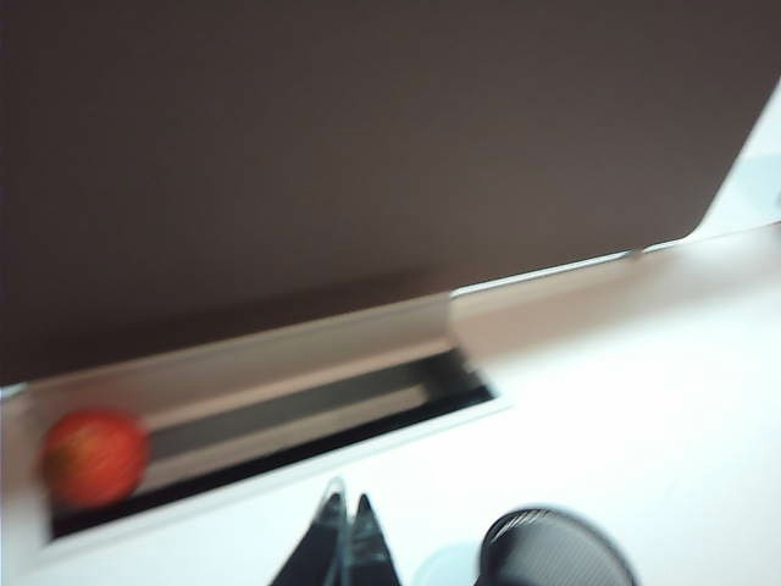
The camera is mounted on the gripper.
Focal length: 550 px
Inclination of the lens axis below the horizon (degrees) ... 39
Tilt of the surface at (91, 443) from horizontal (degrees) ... 22
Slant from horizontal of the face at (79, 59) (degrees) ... 87
